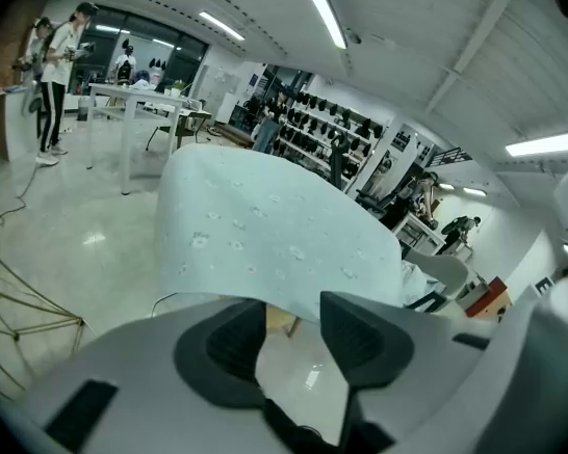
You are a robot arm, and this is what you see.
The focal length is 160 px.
Can you estimate how far the tablecloth at (272, 234) is from point (384, 269) (metres)? A rough figure will do. Not visible? Then just say "missing".
0.2 m

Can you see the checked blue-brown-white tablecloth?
No

For point (378, 176) and point (190, 125), which is farther from the camera?
Point (378, 176)

